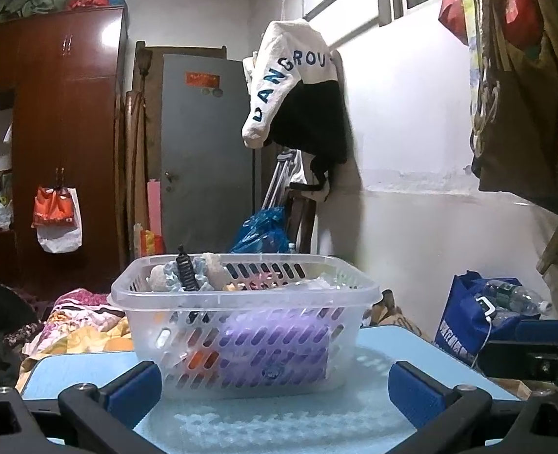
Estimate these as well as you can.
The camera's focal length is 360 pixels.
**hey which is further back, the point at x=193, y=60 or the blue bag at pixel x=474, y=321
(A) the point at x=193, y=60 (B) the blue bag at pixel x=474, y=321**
(A)

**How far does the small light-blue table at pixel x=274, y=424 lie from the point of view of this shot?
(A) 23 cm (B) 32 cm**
(B)

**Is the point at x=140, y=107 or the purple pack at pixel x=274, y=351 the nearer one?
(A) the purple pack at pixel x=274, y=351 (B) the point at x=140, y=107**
(A)

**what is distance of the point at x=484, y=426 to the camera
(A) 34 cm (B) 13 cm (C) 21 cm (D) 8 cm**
(D)

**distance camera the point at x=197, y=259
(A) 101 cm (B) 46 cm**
(B)

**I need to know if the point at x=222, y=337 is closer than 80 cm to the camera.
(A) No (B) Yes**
(B)

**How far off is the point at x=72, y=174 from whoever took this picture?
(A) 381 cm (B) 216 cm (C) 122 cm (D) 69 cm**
(B)

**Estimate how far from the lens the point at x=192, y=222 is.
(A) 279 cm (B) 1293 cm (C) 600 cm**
(A)

